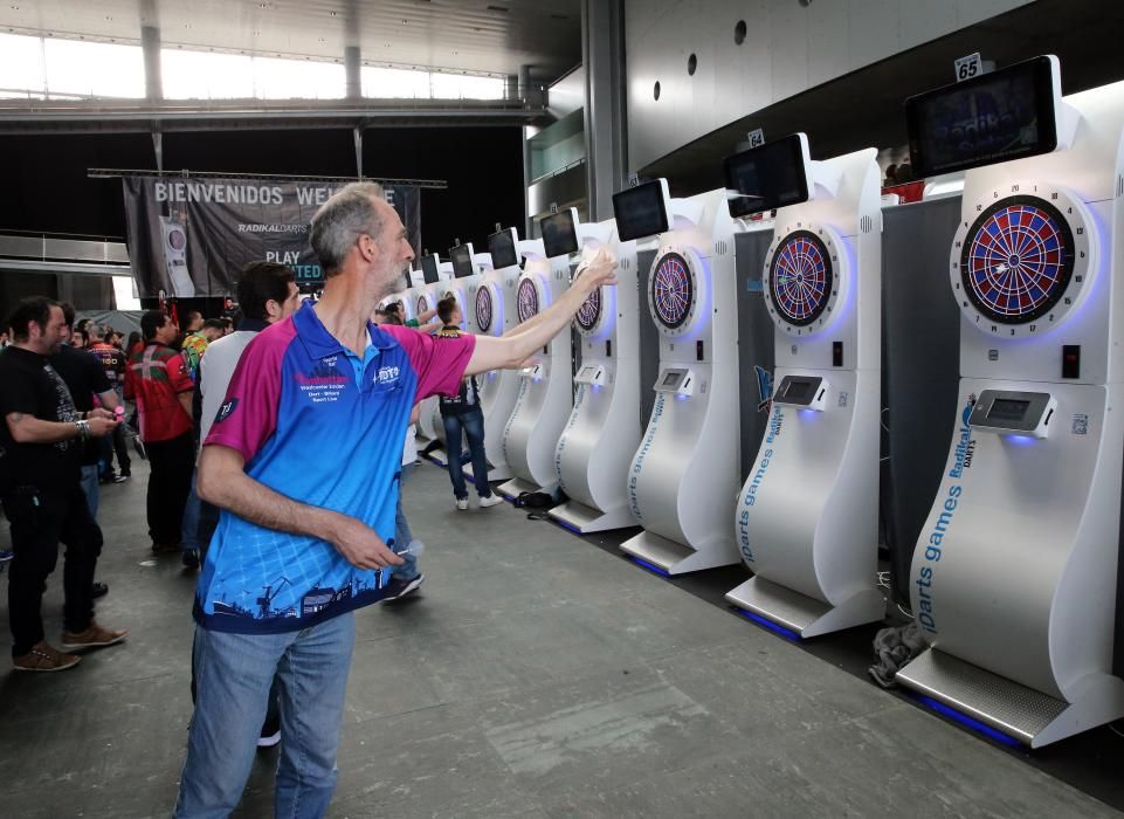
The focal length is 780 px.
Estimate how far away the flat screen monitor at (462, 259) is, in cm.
831.2
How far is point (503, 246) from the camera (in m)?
7.13
